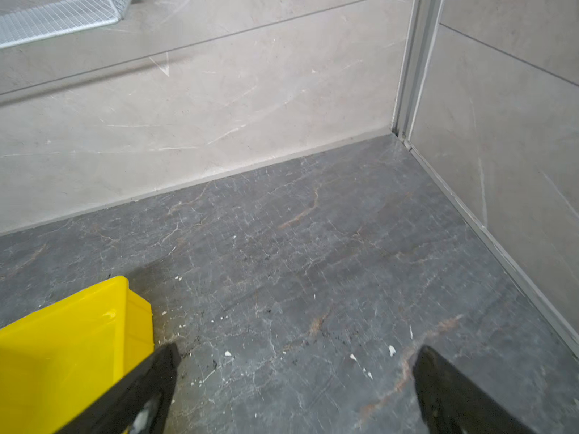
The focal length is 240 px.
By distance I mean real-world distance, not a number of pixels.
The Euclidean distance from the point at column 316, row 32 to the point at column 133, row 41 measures 297 mm.
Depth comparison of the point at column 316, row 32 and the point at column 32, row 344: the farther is the point at column 316, row 32.
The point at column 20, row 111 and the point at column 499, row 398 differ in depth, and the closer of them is the point at column 499, row 398.
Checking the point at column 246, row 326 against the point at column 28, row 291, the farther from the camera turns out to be the point at column 28, row 291.
